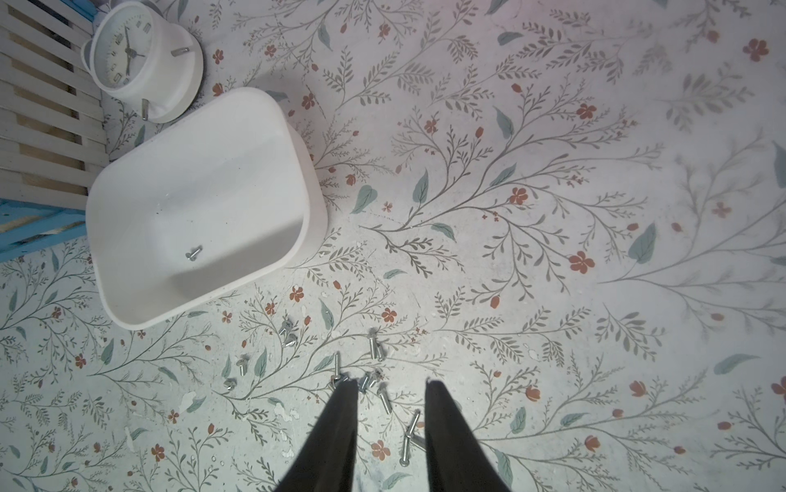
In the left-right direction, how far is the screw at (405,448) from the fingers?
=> Right: 1.4 cm
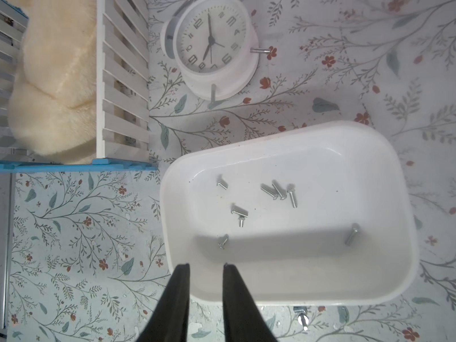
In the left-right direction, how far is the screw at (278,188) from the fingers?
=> Right: 9.8 cm
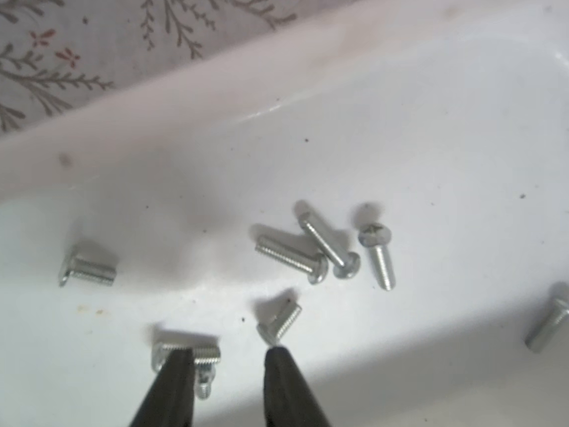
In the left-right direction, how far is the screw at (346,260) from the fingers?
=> Right: 3.4 cm
